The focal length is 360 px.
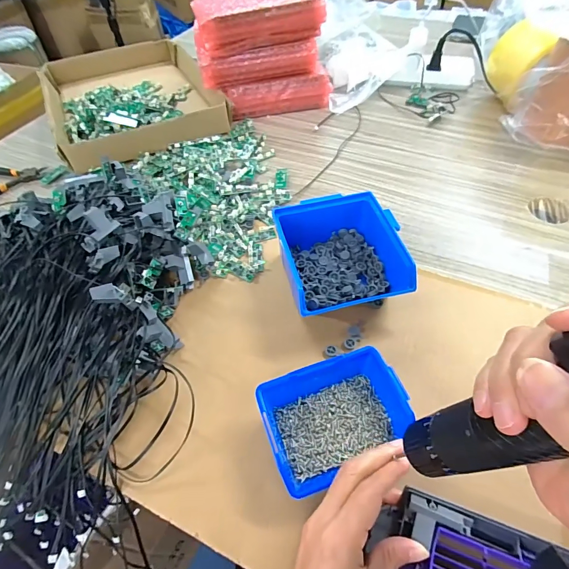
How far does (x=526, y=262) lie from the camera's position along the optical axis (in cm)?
42.7

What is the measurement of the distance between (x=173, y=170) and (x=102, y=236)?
0.744 feet

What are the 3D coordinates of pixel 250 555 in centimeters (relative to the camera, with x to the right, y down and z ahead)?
(-2.5, 19.9, 26.4)

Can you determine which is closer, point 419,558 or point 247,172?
point 419,558

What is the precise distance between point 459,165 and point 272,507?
52.7 centimetres

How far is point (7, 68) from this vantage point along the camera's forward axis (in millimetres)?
1607

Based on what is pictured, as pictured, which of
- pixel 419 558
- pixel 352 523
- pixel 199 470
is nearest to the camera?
pixel 352 523

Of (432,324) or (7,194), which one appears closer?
(432,324)

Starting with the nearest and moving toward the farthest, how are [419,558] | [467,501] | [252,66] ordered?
[419,558] < [467,501] < [252,66]

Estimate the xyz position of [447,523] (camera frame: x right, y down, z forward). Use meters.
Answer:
(0.112, 0.164, 0.246)

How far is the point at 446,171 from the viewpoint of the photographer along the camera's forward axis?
543 mm

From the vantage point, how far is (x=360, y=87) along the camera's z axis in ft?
2.230

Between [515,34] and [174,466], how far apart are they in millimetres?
794

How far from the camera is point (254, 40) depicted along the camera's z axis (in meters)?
0.596

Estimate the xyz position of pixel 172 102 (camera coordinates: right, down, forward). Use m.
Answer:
(-0.215, -0.352, 0.693)

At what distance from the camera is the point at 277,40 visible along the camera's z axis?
601mm

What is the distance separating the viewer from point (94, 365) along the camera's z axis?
12.58 inches

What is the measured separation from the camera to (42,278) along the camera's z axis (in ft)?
1.153

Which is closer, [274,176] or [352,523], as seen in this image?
[352,523]

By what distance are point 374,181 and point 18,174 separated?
0.559m

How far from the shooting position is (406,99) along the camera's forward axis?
2.233 feet

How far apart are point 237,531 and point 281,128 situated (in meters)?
0.582
